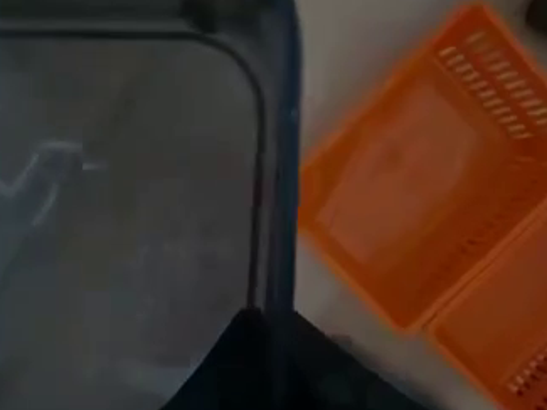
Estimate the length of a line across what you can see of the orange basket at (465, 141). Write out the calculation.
Real span ≈ 11.5 cm
Opposite edges: (371, 100), (510, 236)
Span in the image = √((510 - 371)² + (236 - 100)²) = 194 px
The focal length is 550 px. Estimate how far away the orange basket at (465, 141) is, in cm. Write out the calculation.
Depth = focal length × real span / span in the image = 550 × 11.5 / 194 = 32.6 cm
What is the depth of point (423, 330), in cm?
30.9
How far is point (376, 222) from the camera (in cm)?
35.2
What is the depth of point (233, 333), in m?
0.092
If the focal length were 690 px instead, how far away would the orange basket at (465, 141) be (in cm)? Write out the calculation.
Depth = focal length × real span / span in the image = 690 × 11.5 / 194 = 40.9 cm
